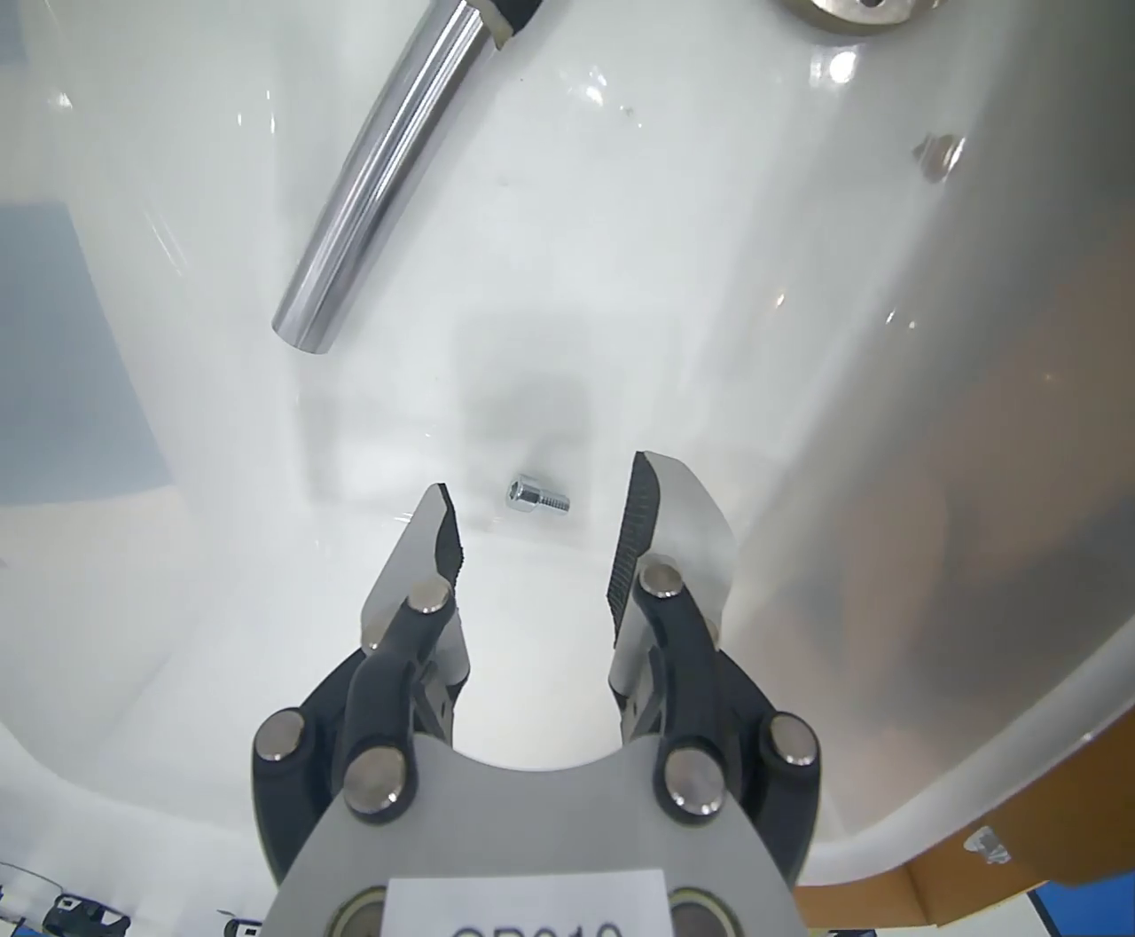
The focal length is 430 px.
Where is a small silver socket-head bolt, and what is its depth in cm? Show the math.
Position in the image: (538, 497)
Endpoints: (509, 488), (568, 511)
Apparent size = sqrt((568 - 509)^2 + (511 - 488)^2) = 63 px
Real size: about 2.3 cm
Distance from the camera = focal length * real size / apparent size = 430 * 2.3 / 63 = 15.7 cm
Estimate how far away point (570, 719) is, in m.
0.233
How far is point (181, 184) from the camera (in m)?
0.117
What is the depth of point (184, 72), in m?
0.104
